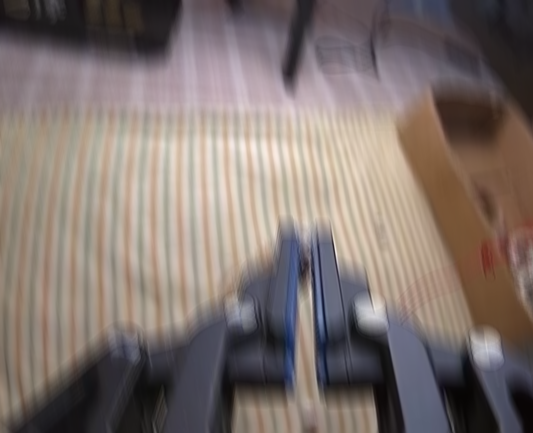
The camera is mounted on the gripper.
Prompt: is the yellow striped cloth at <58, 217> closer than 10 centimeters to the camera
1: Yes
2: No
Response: 2

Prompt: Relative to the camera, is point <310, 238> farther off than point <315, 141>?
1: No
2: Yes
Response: 1

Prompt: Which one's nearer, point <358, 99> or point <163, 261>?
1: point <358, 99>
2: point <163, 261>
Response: 2

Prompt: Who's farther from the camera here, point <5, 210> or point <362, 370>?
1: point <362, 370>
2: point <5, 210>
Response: 2

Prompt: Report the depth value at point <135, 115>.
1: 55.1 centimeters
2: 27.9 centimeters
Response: 2

